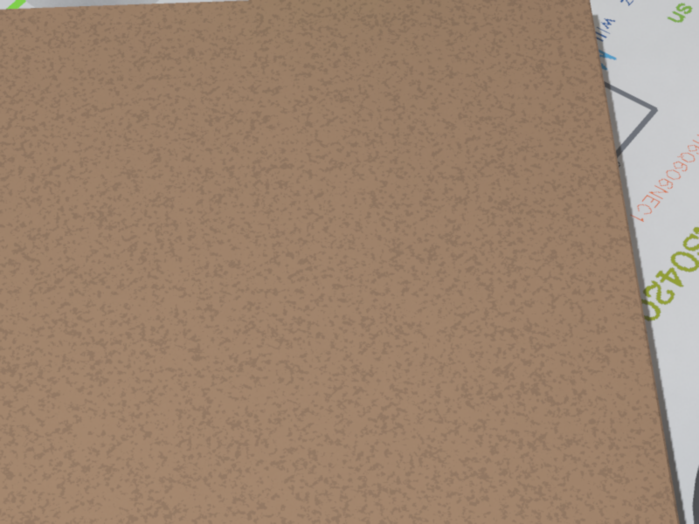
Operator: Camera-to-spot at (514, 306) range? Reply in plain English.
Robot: About 67.7 cm from the camera.
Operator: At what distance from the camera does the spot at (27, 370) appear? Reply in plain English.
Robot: The camera is 66.2 cm from the spot at (27, 370).
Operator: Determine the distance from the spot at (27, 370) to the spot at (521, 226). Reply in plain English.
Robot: It's about 16.8 cm.
